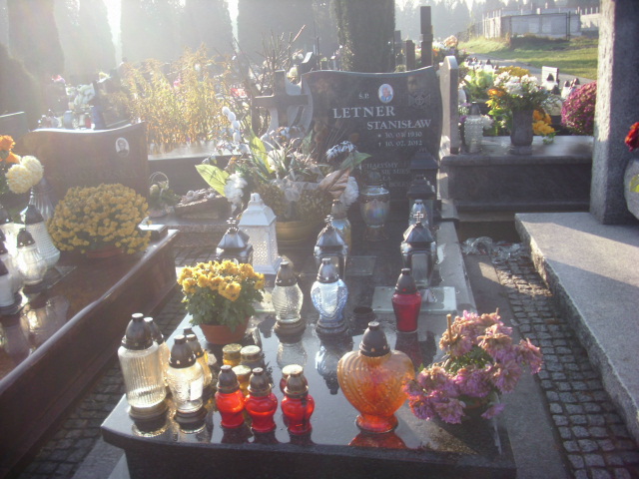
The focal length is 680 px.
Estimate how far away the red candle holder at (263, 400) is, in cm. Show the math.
Endpoints: (260, 367), (260, 433)
Real span ≈ 18.2 cm
Apparent span = 433 - 367 = 66 px
Depth = focal length × real span / apparent span = 680 × 18.2 / 66 = 187.5 cm
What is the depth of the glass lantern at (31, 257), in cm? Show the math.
Endpoints: (19, 228), (39, 287)
Real span ≈ 29.1 cm
Apparent span = √((39 - 19)² + (287 - 228)²) = 62 px
Depth = focal length × real span / apparent span = 680 × 29.1 / 62 = 319.2 cm
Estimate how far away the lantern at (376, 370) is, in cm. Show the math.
Endpoints: (376, 321), (376, 433)
Real span ≈ 29.7 cm
Apparent span = 433 - 321 = 112 px
Depth = focal length × real span / apparent span = 680 × 29.7 / 112 = 180.3 cm
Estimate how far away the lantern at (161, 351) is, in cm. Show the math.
Endpoints: (144, 317), (167, 385)
Real span ≈ 21.7 cm
Apparent span = √((167 - 144)² + (385 - 317)²) = 72 px
Depth = focal length × real span / apparent span = 680 × 21.7 / 72 = 204.9 cm
